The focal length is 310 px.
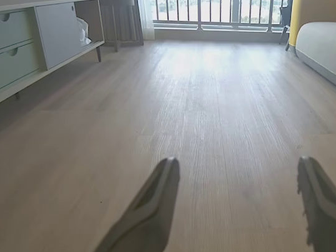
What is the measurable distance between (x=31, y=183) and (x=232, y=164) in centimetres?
66.6

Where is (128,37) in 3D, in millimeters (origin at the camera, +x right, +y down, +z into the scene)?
(-390, -898, 3309)

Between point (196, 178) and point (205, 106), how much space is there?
2.205 feet

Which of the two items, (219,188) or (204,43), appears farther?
(204,43)

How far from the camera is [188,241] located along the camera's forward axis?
0.800 m

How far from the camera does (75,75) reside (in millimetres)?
2308

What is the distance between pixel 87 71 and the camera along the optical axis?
2427 mm

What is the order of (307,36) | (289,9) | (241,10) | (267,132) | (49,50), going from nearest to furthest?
(267,132) < (49,50) < (307,36) < (289,9) < (241,10)

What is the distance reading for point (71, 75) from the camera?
231.0 centimetres

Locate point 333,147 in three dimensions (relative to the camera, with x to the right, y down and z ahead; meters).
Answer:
(0.675, 0.091, 1.166)

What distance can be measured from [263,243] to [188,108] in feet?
3.261

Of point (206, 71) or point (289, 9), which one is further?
point (289, 9)

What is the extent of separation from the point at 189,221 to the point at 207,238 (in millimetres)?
84

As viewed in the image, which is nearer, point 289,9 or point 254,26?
point 289,9

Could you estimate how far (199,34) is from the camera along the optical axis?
352.0 cm

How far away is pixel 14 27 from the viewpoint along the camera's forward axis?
1.518 metres

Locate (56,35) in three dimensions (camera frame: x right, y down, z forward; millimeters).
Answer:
(-584, -486, 1846)

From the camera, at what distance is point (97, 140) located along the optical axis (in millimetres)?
1378

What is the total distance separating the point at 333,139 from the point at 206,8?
2.738 metres

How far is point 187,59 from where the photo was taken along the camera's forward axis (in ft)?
8.791

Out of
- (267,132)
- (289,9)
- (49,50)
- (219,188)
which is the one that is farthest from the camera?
(289,9)

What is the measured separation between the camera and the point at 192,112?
1.603 meters

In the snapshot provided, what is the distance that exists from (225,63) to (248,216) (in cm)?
185.6
